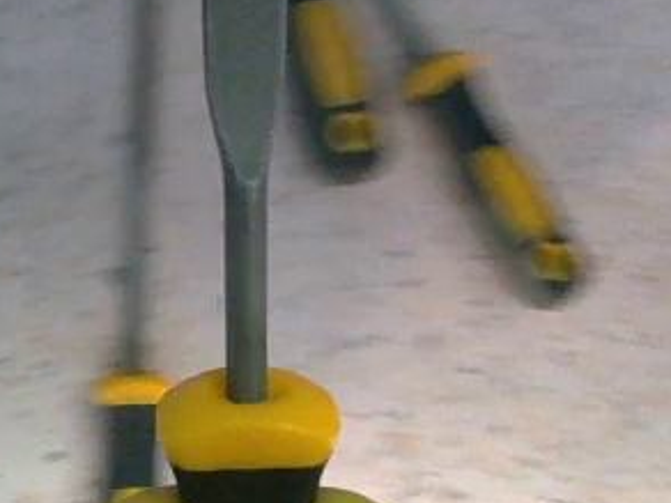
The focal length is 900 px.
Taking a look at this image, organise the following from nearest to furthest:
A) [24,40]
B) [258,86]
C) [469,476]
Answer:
[258,86]
[24,40]
[469,476]

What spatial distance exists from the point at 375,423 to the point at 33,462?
0.076 metres

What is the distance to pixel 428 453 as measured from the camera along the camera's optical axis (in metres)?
0.213

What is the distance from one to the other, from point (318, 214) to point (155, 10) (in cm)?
5.6

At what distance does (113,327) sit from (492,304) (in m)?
0.088

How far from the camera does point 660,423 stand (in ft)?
0.761

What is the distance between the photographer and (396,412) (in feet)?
0.686

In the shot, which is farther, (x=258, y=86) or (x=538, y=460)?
(x=538, y=460)

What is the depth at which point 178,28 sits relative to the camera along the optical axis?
184mm

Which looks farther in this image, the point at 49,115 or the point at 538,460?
the point at 538,460

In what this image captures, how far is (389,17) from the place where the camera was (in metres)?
0.198

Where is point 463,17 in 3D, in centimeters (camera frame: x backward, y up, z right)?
(-20.5, 5.3, 2.8)

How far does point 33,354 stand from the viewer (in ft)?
0.595

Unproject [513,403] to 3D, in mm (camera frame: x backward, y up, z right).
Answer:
(-218, -36, 41)

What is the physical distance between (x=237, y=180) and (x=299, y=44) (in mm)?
108

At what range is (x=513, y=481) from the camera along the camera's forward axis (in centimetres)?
22.0

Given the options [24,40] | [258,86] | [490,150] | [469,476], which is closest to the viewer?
[258,86]

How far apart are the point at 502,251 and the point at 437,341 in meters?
0.026

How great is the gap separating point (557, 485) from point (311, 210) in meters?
0.092

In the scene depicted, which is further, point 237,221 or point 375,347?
point 375,347

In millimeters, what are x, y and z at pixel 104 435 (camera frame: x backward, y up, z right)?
(-187, -39, -49)

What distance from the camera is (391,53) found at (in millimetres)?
199

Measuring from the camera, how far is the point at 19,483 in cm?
18.3
